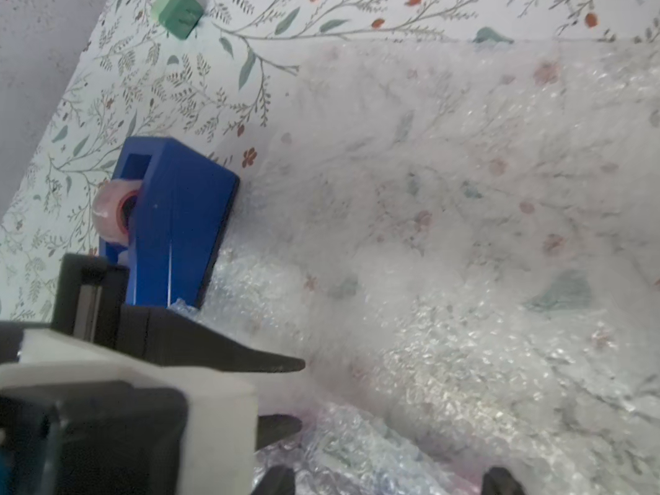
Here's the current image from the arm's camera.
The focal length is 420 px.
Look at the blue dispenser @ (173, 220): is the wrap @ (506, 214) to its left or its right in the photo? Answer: right
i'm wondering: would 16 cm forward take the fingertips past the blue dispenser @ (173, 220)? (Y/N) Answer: N
